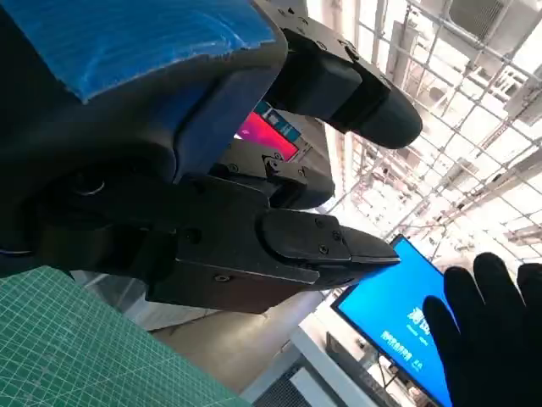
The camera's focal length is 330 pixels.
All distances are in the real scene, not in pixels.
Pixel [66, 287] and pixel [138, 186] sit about 16.0 inches from each other.
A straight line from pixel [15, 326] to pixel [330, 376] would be 30.5 inches long.
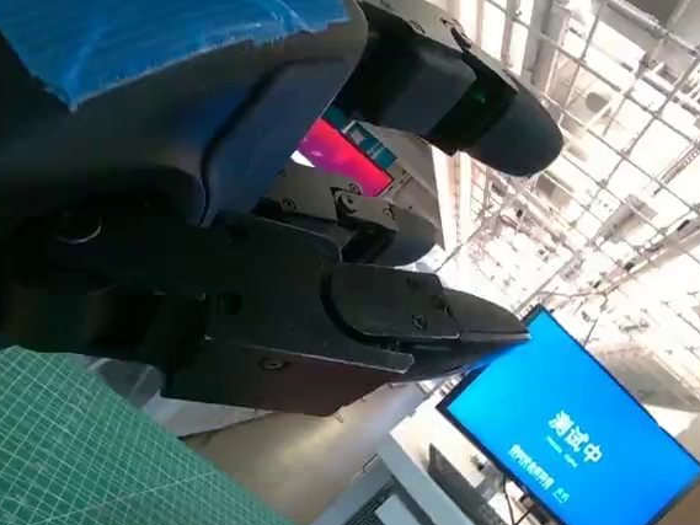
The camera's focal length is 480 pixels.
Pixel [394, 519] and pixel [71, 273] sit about 38.1 inches from each other.
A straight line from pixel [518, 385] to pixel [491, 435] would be 4.8 inches long.
